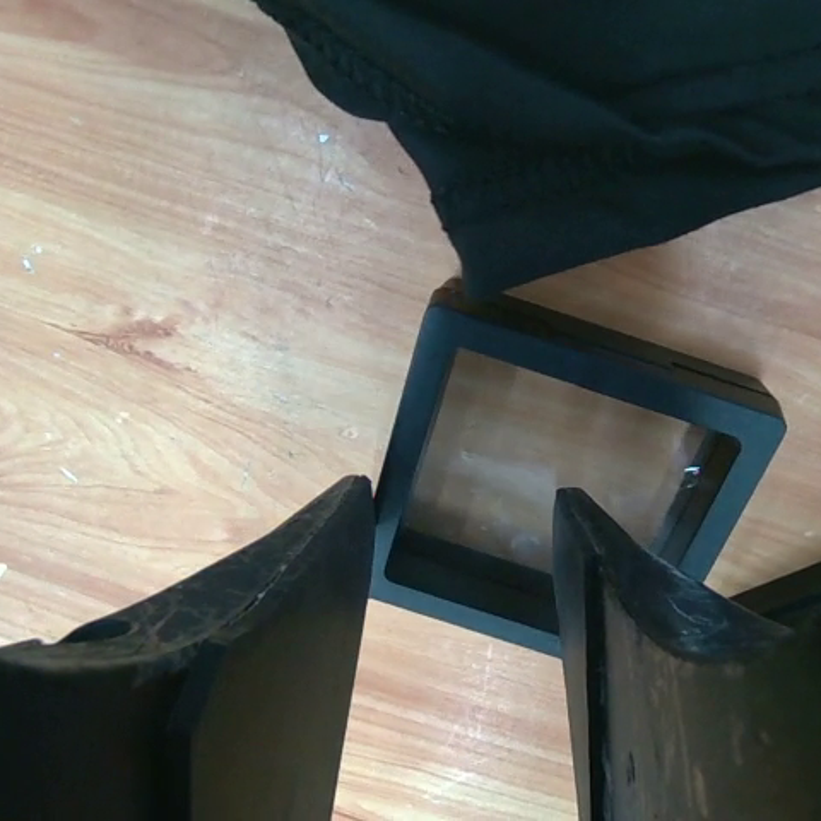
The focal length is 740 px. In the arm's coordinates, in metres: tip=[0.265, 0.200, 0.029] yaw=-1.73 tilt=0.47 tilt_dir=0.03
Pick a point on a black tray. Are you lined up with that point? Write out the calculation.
Black tray: pixel (575, 363)
Going straight down, the gripper lands at: (469, 459)
Error right in the picture: about 0.023 m
Error up in the picture: about 0.027 m
Picture right, in the arm's axes = (cos(yaw), sin(yaw)) = (cos(-1.73), sin(-1.73)) = (-0.159, -0.987)
Picture up, in the arm's axes = (-sin(yaw), cos(yaw)) = (0.987, -0.159)
Move = error right * picture right + error up * picture up = 0.023 * (-0.159, -0.987) + 0.027 * (0.987, -0.159) = (0.023, -0.027) m
Target = tip + move = (0.265, 0.200) + (0.023, -0.027) = (0.288, 0.173) m
Length of the move = sqrt(0.023^2 + (-0.027)^2) = 0.035 m
Lined up (within 0.02 m)? 0.035 >= 0.02, so no
